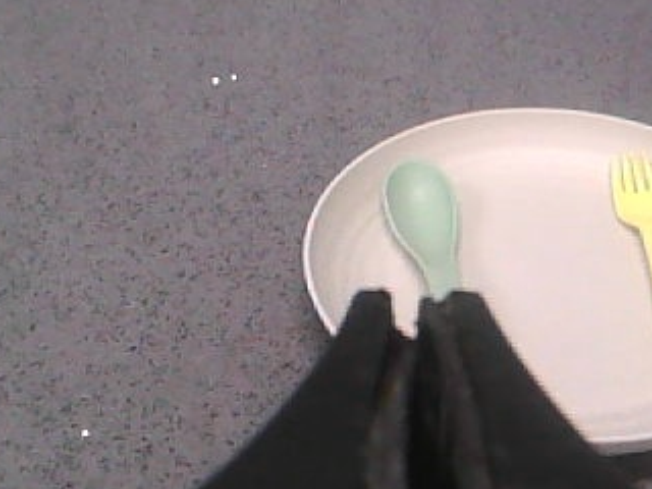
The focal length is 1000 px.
Query: Could you figure out which of pixel column 559, row 62 and pixel column 492, row 408 is farther away?
Result: Pixel column 559, row 62.
Query: Could you figure out which of pixel column 243, row 168 and pixel column 308, row 53 is farther away?
Result: Pixel column 308, row 53.
Query: Could you figure out which of pixel column 139, row 121 and pixel column 198, row 435 is farther away?
Result: Pixel column 139, row 121.
Query: Looking at this photo, what's the depth of pixel column 196, row 241?
Result: About 50.3 cm.
Query: Quick check: how far is pixel column 559, row 62 from pixel column 198, row 435?
Result: About 35.0 cm.
Query: If you stretched a string from pixel column 196, row 241 straight to pixel column 492, row 408, how long would it be?
Result: About 41.9 cm.
Query: How far is pixel column 139, row 121 located from pixel column 308, row 53?
Result: About 12.3 cm.
